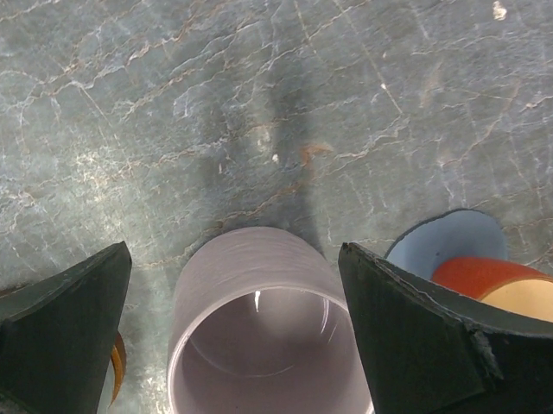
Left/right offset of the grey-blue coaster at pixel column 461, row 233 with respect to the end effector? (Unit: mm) Right: 144 mm.
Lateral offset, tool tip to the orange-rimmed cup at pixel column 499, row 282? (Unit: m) Right: 0.13 m.
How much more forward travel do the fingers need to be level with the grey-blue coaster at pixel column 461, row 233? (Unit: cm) About 6 cm.
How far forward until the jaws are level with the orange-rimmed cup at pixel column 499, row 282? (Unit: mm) About 8 mm.
